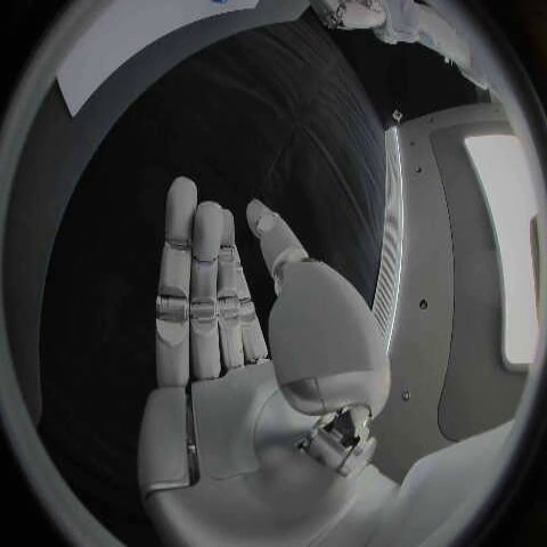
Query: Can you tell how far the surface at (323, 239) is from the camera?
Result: 87.6 cm
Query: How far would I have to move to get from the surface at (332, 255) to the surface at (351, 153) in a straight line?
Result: 85.5 cm
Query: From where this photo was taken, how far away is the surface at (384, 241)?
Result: 146.3 cm
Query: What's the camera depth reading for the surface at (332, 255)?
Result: 93.3 cm
